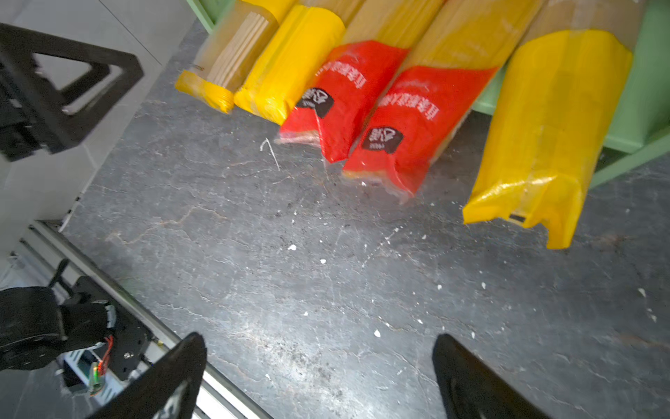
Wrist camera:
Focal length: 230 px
1. Between pixel (530,156) and pixel (380,311), how far is it in centimeters? Answer in JSON.
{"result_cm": 22.4}
2. Tell me which of pixel (544,294) and pixel (165,246) sits nearer to the lens. Answer in JSON.
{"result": "pixel (544,294)"}
3. Q: distance between pixel (165,246) and pixel (544,294) in centimeters? Answer in JSON.
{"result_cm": 55.1}
4. What margin of depth does pixel (50,187) have over pixel (380,311) in centimeters? Answer in JSON.
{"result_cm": 19.3}
5. Depth comparison between pixel (364,189) and pixel (238,39): which is farther? Answer in JSON.
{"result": "pixel (364,189)"}
6. How far away from the viewer does pixel (530,156) sit in centimeters? Answer in JSON.
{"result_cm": 16.7}
